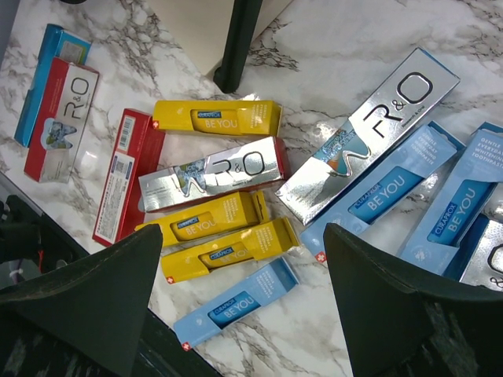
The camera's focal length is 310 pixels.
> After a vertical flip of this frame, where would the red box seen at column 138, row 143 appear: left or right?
left
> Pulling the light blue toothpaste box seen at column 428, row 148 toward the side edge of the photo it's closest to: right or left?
right
